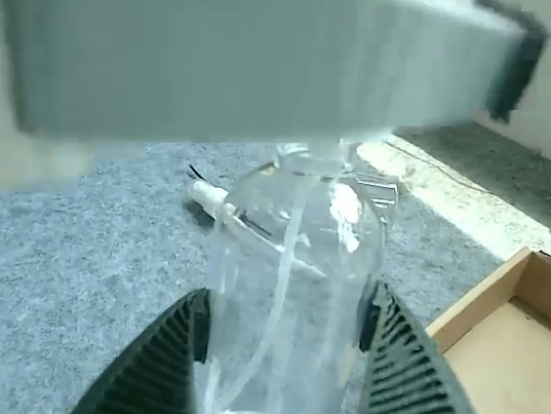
Depth estimate for the spot at pixel (100, 258), please. Measure in inches. No need to be exact.
Answer: Depth: 13 in.
Could you figure out which of the spot at pixel (507, 289) and the spot at pixel (113, 158) is farther away?
Answer: The spot at pixel (113, 158), it's more distant.
So how far away from us is the spot at pixel (130, 307) in this picture? Measure in inches. No need to be exact.
Answer: I'd estimate 11 in.
depth of the spot at pixel (155, 354)
Measure in inches. No need to be exact.
Answer: Looks like 4 in.
which one closer to camera, the spot at pixel (33, 408) or the spot at pixel (504, 134)?
Answer: Should be the spot at pixel (33, 408).
